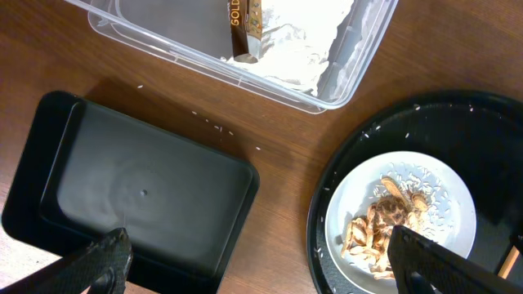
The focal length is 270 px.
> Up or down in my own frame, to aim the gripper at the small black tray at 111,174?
Move the gripper down.
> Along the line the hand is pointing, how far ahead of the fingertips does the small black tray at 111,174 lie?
22.4 cm more.
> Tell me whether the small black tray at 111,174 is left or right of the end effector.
Hmm, left.
